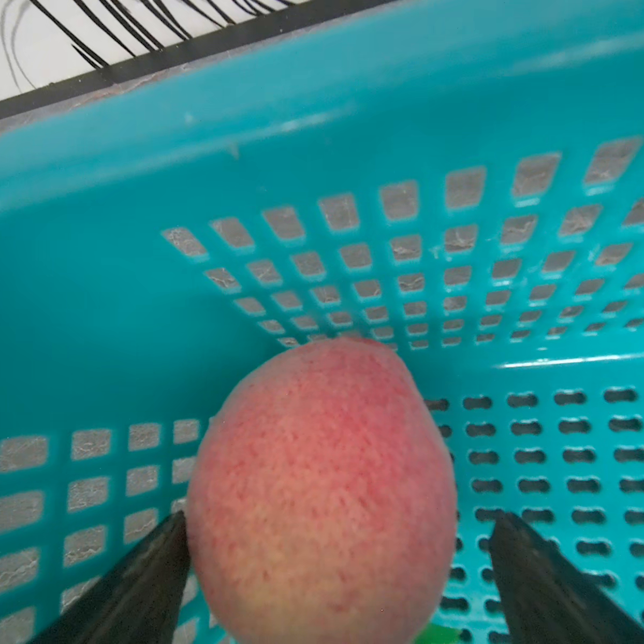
- What depth does the camera see the pink peach at <322, 491> at? (Unit: cm) Reply in plain English.
- The camera depth at the pink peach at <322, 491> is 7.1 centimeters.
- Compute the lateral displacement of the pink peach at <322, 491> from the center of the fingertips. (Unit: cm) Reply in plain English.
- For the fingers to line up with the pink peach at <322, 491>, the hand should shift 0.3 centimeters to the left.
- Should the gripper go up or down in the onboard camera view so it's aimed squarely at the pink peach at <322, 491>? Reply in plain English.
- To line up on the pink peach at <322, 491>, the camera view shows the gripper should go up.
